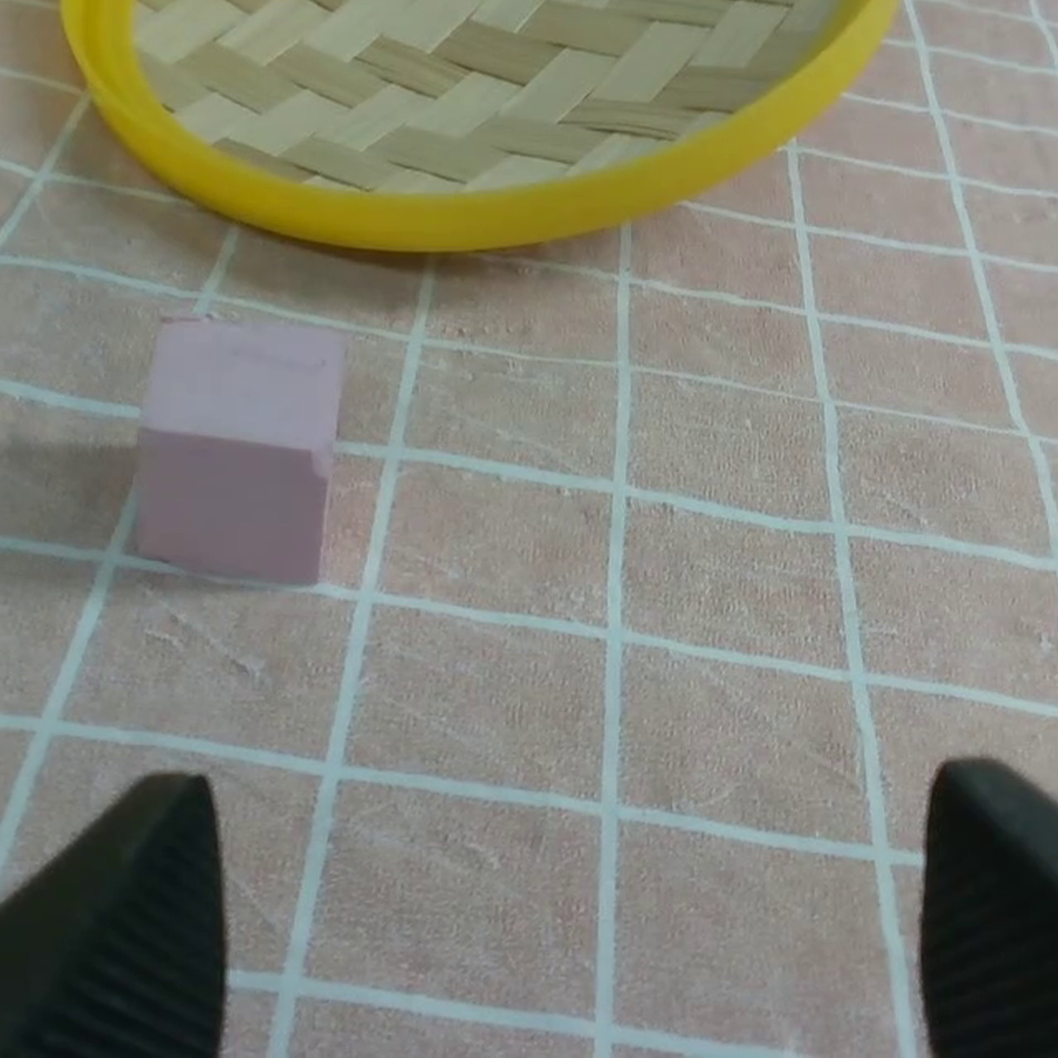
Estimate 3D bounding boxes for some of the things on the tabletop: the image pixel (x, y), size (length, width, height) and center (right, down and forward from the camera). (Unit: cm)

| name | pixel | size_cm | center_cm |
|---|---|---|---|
| pink block | [237, 428] | [3.4, 3.3, 3.6] | [-5.4, -1.3, 28.3] |

